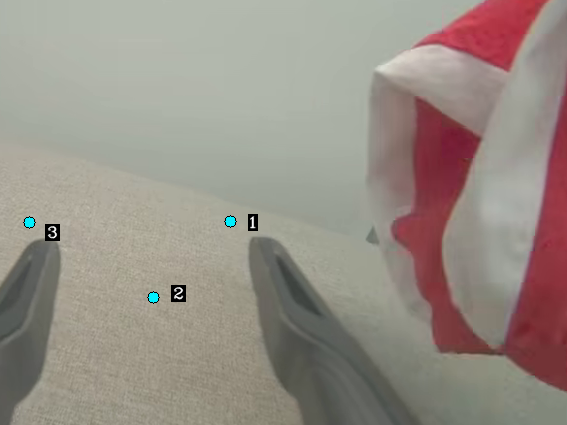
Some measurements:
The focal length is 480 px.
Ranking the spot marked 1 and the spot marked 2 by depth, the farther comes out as the spot marked 1.
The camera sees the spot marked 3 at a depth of 31.2cm.
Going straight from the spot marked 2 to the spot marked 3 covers 10.7cm.
